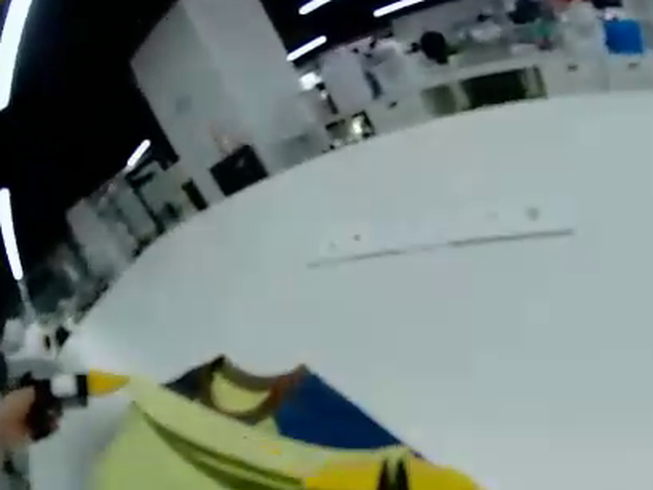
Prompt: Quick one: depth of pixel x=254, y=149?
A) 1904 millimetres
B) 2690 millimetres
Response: B

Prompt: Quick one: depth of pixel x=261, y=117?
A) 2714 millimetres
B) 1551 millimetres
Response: A

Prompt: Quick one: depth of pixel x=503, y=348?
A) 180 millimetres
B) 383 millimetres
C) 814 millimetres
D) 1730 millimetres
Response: A

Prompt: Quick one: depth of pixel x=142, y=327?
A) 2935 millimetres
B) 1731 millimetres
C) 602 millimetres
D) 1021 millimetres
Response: C

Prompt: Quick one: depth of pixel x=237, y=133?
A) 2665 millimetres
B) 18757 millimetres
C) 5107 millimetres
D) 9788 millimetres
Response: A

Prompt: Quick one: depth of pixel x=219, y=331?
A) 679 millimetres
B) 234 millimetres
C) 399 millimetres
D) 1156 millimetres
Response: C

